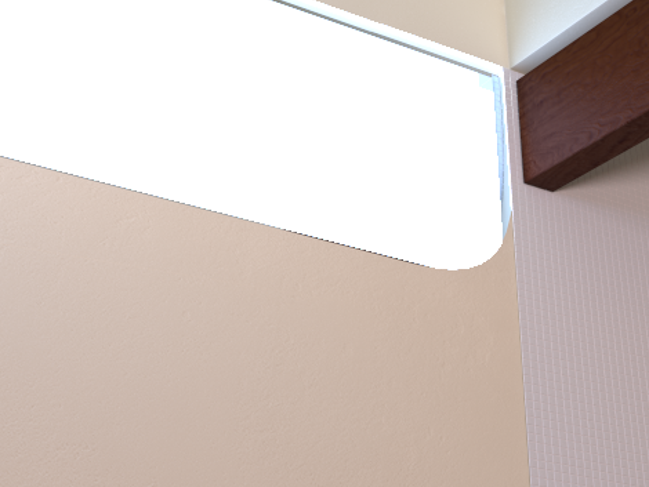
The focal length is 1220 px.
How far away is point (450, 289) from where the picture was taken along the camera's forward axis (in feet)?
8.43

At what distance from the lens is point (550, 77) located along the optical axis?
2.85 m

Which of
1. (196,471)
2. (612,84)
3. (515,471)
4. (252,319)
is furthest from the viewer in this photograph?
(612,84)

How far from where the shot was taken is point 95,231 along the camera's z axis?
218cm

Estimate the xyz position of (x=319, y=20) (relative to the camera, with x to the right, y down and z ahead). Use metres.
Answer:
(-0.01, -0.50, 2.76)

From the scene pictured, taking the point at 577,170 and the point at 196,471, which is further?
the point at 577,170

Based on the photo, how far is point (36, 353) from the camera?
2.03m

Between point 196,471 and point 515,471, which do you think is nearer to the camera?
point 196,471

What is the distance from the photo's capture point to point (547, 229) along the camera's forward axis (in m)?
2.80

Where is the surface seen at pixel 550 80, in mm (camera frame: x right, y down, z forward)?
(522, -377, 2842)

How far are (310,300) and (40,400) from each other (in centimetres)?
59

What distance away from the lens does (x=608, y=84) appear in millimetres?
2653

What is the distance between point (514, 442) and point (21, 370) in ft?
3.37

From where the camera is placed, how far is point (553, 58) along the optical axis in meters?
2.86

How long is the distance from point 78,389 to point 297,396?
0.43 m

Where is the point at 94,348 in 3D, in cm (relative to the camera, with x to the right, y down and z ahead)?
(-39, 18, 208)

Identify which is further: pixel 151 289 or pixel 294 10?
pixel 294 10

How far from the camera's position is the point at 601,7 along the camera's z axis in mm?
2749

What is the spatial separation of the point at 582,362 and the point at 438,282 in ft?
1.27

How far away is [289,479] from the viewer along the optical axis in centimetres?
218

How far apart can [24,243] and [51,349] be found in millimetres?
196

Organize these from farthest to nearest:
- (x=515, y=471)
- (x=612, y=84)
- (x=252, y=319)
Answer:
(x=612, y=84) → (x=515, y=471) → (x=252, y=319)

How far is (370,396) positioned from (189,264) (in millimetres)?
433
